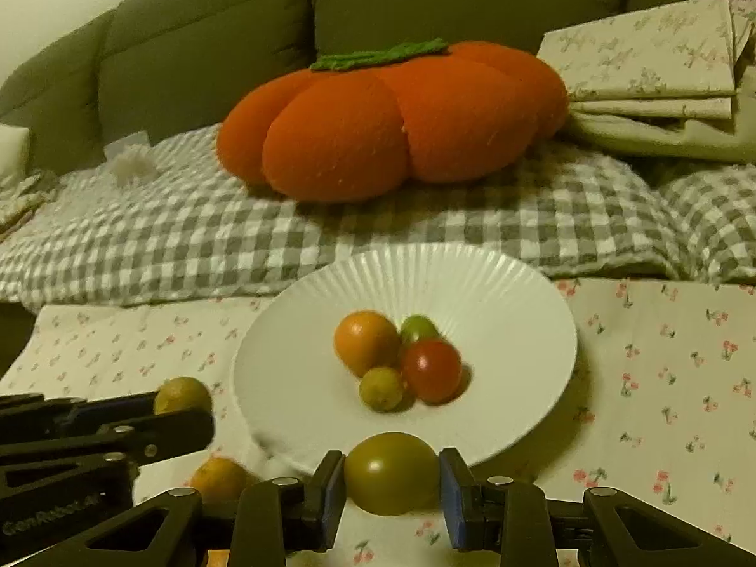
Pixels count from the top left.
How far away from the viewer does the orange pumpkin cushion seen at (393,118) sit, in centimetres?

~34.2cm

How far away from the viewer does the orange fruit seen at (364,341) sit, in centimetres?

~29.1cm

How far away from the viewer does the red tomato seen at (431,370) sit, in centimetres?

~27.3cm

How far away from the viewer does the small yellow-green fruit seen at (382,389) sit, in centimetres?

~27.6cm

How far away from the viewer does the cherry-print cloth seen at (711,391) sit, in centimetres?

~25.2cm

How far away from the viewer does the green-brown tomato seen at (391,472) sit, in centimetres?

~12.6cm

